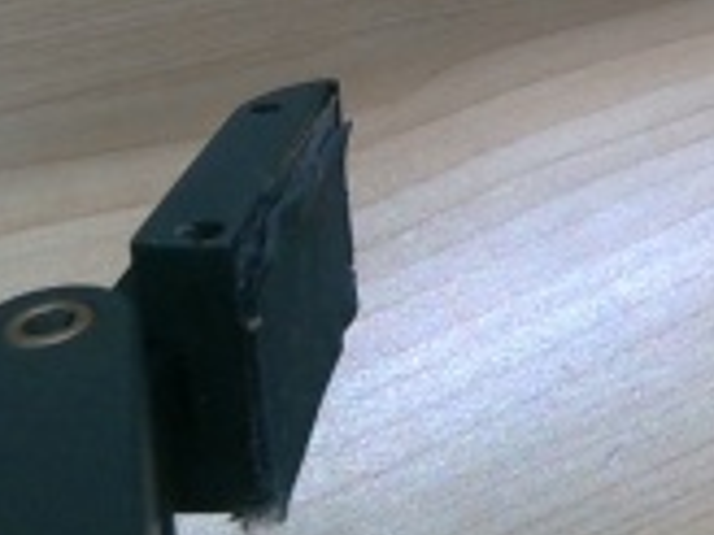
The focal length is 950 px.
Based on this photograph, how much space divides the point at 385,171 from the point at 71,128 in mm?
56

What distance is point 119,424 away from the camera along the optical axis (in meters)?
0.07

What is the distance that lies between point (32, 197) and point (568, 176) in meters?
0.10

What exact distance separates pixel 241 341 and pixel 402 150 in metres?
0.11

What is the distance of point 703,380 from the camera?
0.16 meters

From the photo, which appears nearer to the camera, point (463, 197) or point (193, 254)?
point (193, 254)

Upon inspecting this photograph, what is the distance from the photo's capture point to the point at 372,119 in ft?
0.60

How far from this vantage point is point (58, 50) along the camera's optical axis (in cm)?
18.5

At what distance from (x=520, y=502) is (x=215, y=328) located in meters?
0.09

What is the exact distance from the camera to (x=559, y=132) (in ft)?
0.61

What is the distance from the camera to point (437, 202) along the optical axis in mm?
176

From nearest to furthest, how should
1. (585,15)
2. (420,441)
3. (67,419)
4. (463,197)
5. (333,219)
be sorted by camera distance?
(67,419), (333,219), (420,441), (463,197), (585,15)

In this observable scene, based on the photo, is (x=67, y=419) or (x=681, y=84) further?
(x=681, y=84)

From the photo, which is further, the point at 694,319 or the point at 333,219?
the point at 694,319

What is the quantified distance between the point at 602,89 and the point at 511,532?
0.312 ft

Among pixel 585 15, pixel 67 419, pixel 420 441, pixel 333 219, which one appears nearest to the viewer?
pixel 67 419

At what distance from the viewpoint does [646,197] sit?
0.18 m

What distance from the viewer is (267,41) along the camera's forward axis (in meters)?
0.19

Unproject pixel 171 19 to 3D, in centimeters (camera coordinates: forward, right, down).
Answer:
(19.2, -3.6, -4.9)

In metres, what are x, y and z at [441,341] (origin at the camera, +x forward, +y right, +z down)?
(0.162, 0.015, 0.012)

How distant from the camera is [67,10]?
0.19 m

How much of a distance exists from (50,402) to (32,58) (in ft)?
0.42

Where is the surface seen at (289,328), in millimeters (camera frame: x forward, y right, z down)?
(90, -6, 5)
